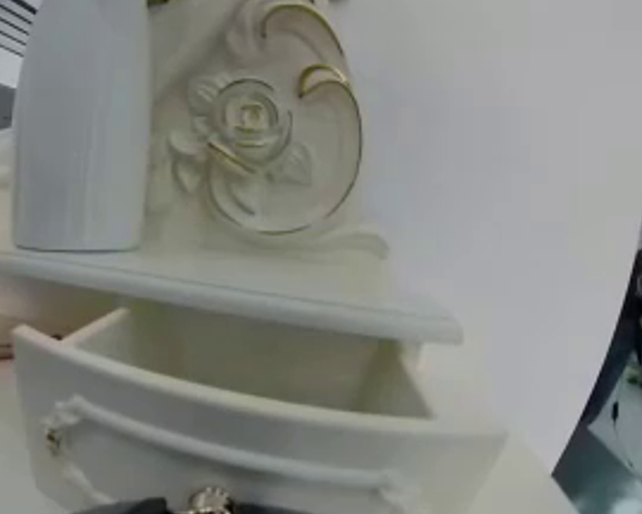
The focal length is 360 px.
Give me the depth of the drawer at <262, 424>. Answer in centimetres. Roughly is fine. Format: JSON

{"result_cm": 10}

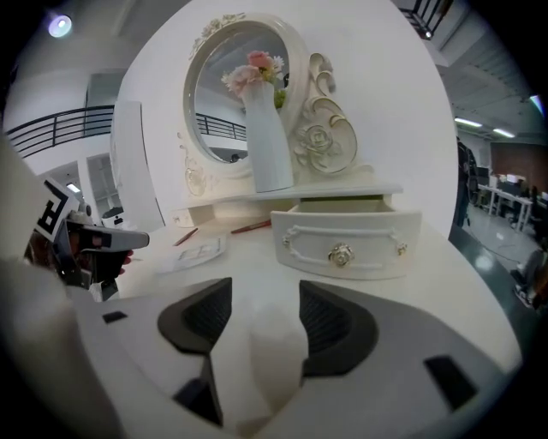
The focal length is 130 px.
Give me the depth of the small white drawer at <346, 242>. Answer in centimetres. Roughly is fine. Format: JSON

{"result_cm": 12}

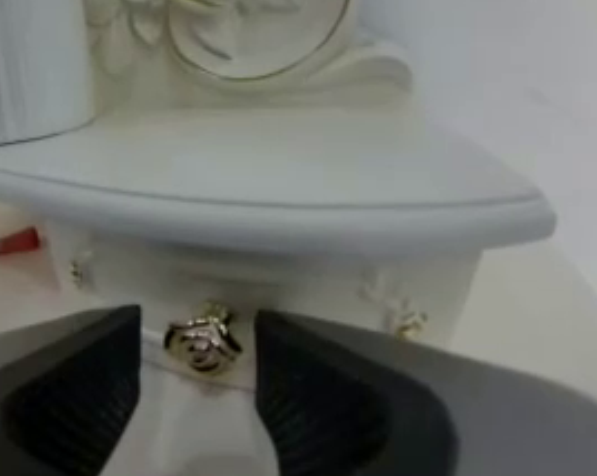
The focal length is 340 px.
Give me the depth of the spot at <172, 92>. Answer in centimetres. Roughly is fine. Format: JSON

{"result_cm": 19}

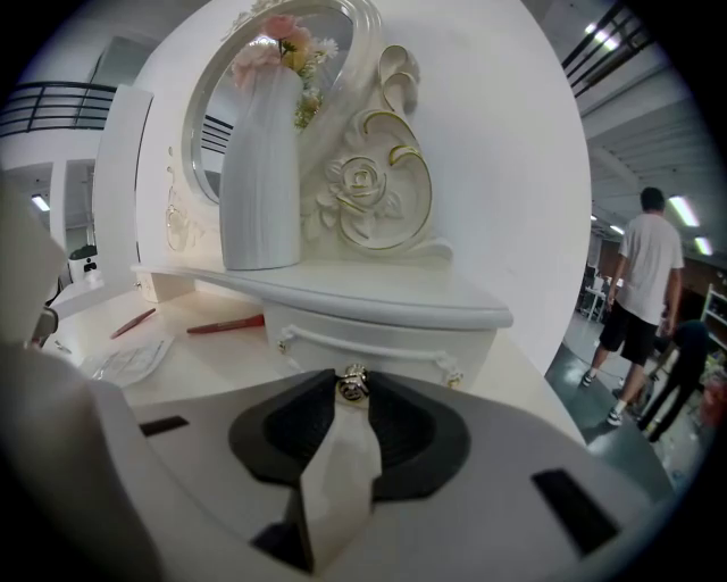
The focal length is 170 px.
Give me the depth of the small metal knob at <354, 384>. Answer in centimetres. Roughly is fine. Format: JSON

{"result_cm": 10}

